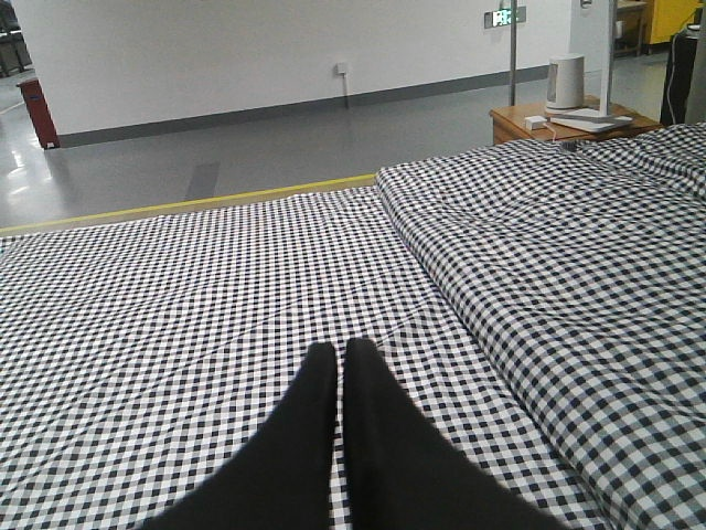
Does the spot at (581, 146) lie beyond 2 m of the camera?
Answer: No
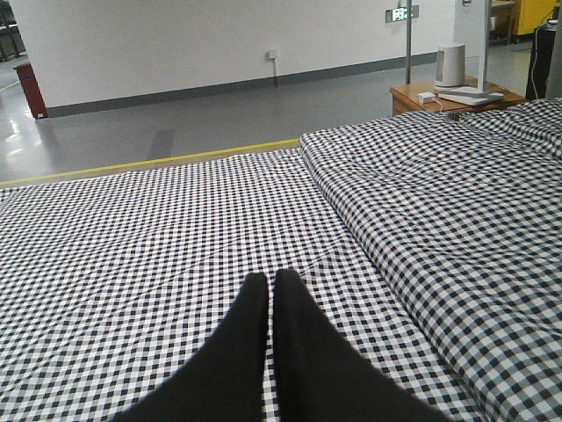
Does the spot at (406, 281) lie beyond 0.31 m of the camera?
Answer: Yes
